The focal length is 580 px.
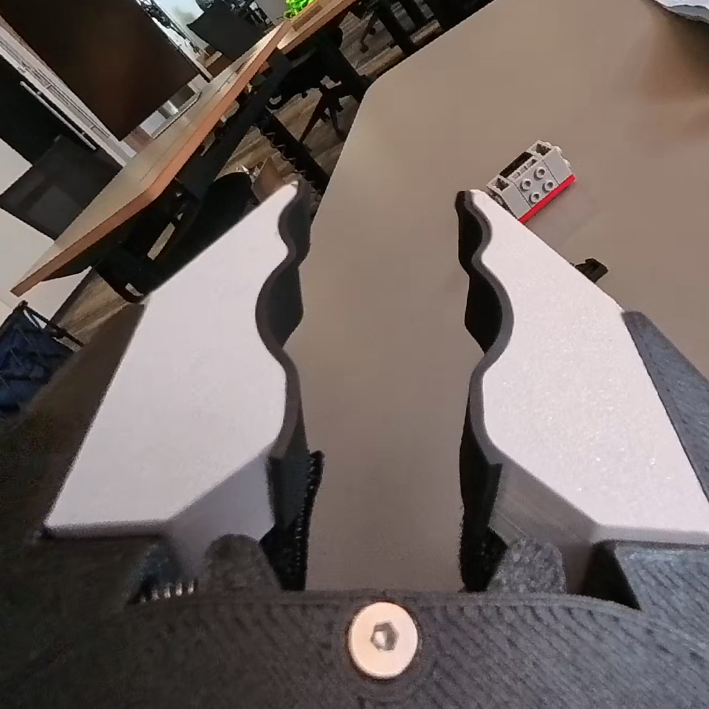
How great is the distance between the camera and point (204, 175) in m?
1.642

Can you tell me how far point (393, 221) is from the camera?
0.343 meters

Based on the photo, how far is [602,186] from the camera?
0.772ft

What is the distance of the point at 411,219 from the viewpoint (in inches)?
13.01

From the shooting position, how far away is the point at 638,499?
70mm

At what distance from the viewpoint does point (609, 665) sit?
55mm

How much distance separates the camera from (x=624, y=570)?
6.4 centimetres

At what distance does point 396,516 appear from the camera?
0.691 feet

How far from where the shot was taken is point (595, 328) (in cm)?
9.0
